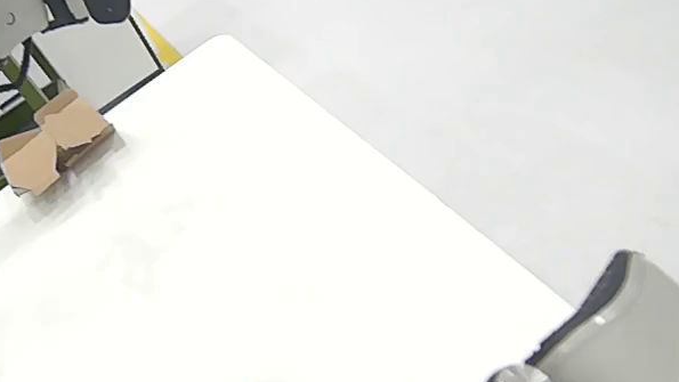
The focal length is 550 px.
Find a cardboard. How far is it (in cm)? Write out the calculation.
Pixel: (70, 124)
Edges: (7, 178), (93, 108)
Size in pixels = sqrt((93 - 7)**2 + (178 - 108)**2) = 111 px
Real size ~ 13.5 cm
Distance = focal length * real size / size in pixels = 550 * 13.5 / 111 = 66.9 cm
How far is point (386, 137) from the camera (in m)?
1.41
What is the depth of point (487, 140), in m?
1.25
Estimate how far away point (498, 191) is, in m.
1.16
